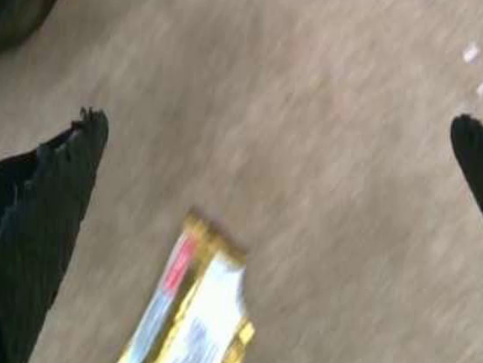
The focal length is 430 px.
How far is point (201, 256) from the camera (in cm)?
31.3
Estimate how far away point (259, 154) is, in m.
0.356
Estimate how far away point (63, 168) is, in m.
0.096
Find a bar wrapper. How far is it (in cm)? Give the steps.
Position in the image: (183, 353)
Edges: (147, 309), (243, 354)
Apparent size = sqrt((243 - 147)^2 + (354 - 309)^2) = 106 px
Physical size ≈ 7.1 cm
Distance = focal length * physical size / apparent size = 430 * 7.1 / 106 = 28.8 cm
